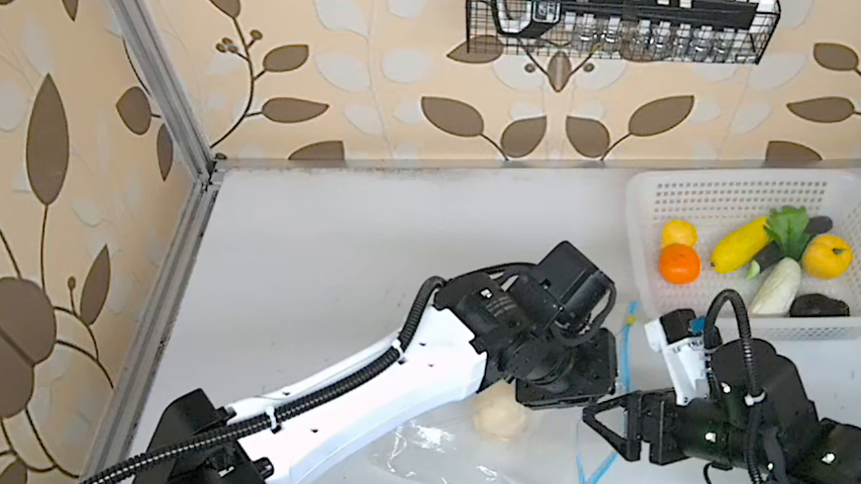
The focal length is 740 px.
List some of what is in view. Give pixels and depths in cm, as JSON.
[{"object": "yellow orange with green stem", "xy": [829, 256], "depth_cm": 104.2}, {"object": "black tool in wire basket", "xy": [529, 7], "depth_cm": 87.6}, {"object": "dark eggplant toy", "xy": [807, 303], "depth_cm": 99.0}]
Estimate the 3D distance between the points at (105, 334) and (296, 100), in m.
0.44
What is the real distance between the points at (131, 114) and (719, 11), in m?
0.81
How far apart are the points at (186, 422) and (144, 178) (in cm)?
76.5
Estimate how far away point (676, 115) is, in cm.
119.6
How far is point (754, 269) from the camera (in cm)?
106.7
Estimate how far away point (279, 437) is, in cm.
46.4
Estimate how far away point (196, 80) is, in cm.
114.1
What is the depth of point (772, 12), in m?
0.84
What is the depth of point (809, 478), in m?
0.60
